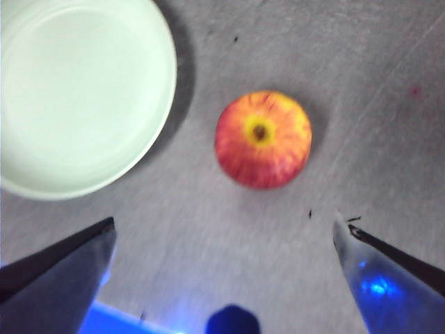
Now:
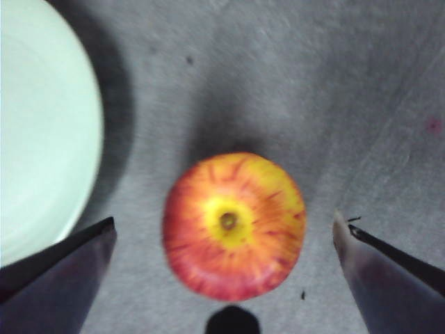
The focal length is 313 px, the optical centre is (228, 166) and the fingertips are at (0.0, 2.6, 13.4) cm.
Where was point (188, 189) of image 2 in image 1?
[233, 110]
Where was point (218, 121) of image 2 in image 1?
[254, 82]
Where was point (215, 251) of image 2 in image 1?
[250, 148]
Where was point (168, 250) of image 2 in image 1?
[218, 149]
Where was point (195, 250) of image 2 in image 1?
[236, 147]
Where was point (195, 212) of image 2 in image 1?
[238, 123]
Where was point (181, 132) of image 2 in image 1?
[227, 90]
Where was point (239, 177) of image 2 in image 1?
[268, 101]
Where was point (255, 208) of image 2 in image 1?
[277, 120]
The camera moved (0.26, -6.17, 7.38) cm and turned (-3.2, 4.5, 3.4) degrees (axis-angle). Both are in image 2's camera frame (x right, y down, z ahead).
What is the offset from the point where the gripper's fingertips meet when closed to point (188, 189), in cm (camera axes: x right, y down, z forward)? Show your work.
Match in image 1: (233, 110)
Lens distortion: small
Corrected for the turn = (233, 110) rotated by (3.2, -4.5, -3.4) degrees = (204, 92)
Parallax in y = 92 - 189 = -97 px
Pixels from centre = 92 - 166 = -74 px
Depth = (focal length * move down - pixels from centre * move ahead) / parallax = (313 * (-6.17) - (-74) * 7.38) / (-97) = (-1931.21 - (-546.12)) / (-97) = -1385.09 / (-97) = 14.3 cm
Right of the camera = (x - centre x) * depth / focal length = (188 - 228) * 14.3 / 313 = -1.8 cm
Down from the camera = (y - centre y) * depth / focal length = (189 - 166) * 14.3 / 313 = 1.1 cm
Offset = (right, down, depth) - fingertips = (-1.8, 1.1, 14.3) - (0.0, 2.6, 13.4) = (-1.8, -1.5, 0.9) cm
If I closed now, would that point be between the fingertips? maybe
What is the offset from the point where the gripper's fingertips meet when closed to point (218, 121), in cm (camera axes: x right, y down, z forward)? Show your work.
Match in image 1: (254, 82)
Lens distortion: small
Corrected for the turn = (254, 82) rotated by (3.2, -4.5, -3.4) degrees = (224, 63)
Parallax in y = 63 - 121 = -58 px
Pixels from centre = 63 - 166 = -103 px
Depth = (focal length * move down - pixels from centre * move ahead) / parallax = (313 * (-6.17) - (-103) * 7.38) / (-58) = (-1931.21 - (-760.14)) / (-58) = -1171.07 / (-58) = 20.2 cm
Right of the camera = (x - centre x) * depth / focal length = (218 - 228) * 20.2 / 313 = -0.6 cm
Down from the camera = (y - centre y) * depth / focal length = (121 - 166) * 20.2 / 313 = -2.9 cm
Offset = (right, down, depth) - fingertips = (-0.6, -2.9, 20.2) - (0.0, 2.6, 13.4) = (-0.6, -5.5, 6.8) cm
If I closed now, would that point be between the fingertips? no
